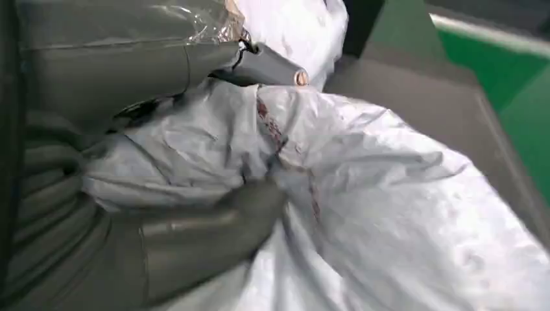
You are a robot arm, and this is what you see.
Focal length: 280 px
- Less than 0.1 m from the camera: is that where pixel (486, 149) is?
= no
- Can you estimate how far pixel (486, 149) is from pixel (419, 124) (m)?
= 0.055
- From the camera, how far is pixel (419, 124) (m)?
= 0.219
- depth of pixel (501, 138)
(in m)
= 0.224
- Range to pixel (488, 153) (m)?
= 0.212
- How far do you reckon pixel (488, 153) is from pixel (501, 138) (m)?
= 0.026
